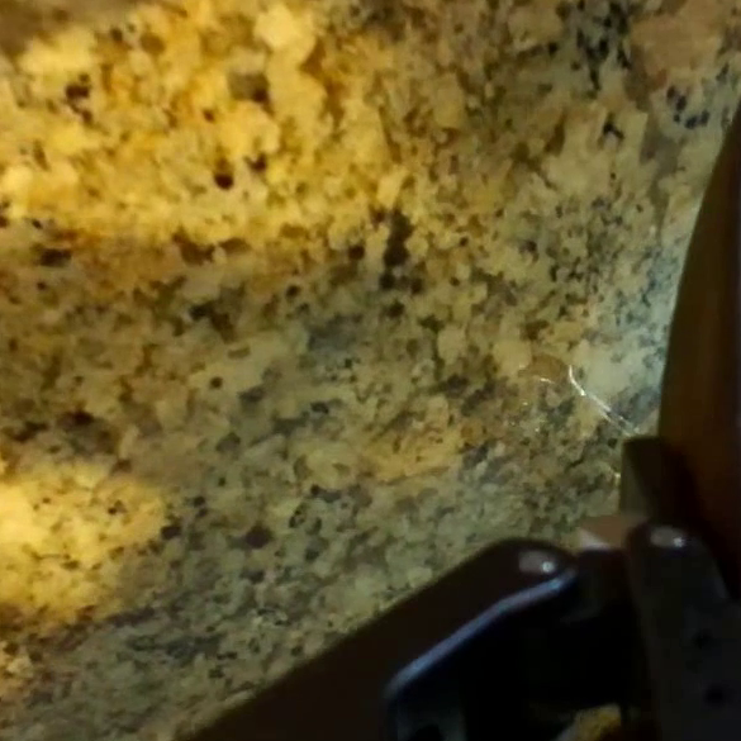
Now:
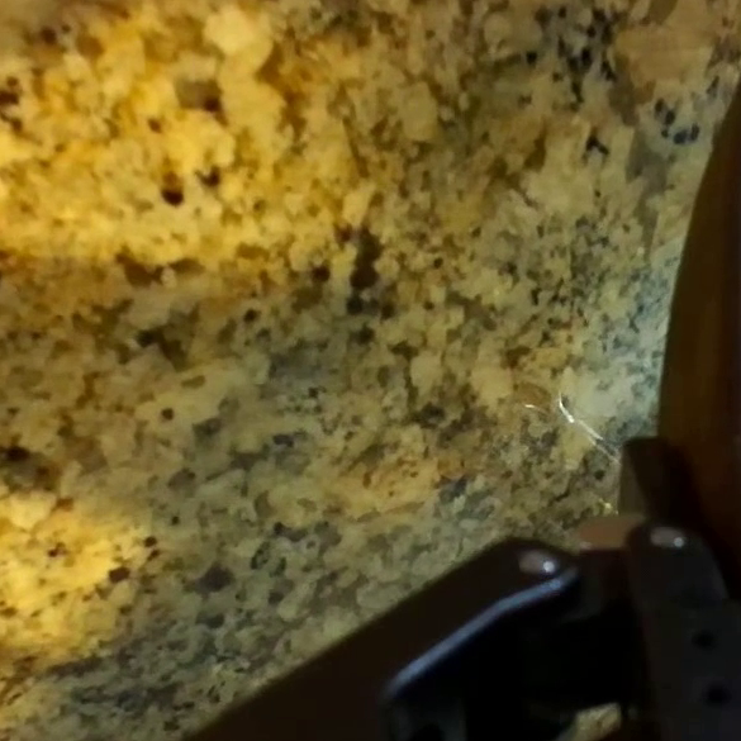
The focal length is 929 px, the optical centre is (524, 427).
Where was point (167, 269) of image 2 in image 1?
[218, 248]
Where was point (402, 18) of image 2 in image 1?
[433, 13]
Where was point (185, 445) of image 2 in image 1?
[232, 411]
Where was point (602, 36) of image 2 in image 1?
[618, 27]
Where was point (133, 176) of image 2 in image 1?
[189, 162]
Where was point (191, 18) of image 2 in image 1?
[243, 16]
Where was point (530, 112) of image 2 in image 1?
[550, 99]
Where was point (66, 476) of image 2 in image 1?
[125, 440]
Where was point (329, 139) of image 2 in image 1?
[366, 127]
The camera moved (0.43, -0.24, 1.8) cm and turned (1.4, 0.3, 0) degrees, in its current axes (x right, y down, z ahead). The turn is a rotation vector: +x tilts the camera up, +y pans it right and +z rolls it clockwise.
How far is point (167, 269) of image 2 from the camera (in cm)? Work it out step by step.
Same point in image 1: (218, 248)
Lens distortion: small
With the camera's turn undone = (218, 248) rotated by (-1.4, -0.3, 0) degrees = (214, 271)
Parallax in x = 214 − 167 = 47 px
Pixels from centre = 214 − 524 = -310 px
Depth = (focal length × move right − pixels from centre × move ahead) / parallax = (929 × 0.43 − (-310) × 1.8) / 47 = (399.47 − (-558)) / 47 = 957.47 / 47 = 20.4 cm
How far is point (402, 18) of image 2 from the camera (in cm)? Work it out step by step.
Same point in image 1: (433, 13)
Lens distortion: small
With the camera's turn undone = (433, 13) rotated by (-1.4, -0.3, 0) degrees = (429, 40)
Parallax in x = 429 − 402 = 27 px
Pixels from centre = 429 − 524 = -95 px
Depth = (focal length × move right − pixels from centre × move ahead) / parallax = (929 × 0.43 − (-95) × 1.8) / 27 = (399.47 − (-171)) / 27 = 570.47 / 27 = 21.1 cm
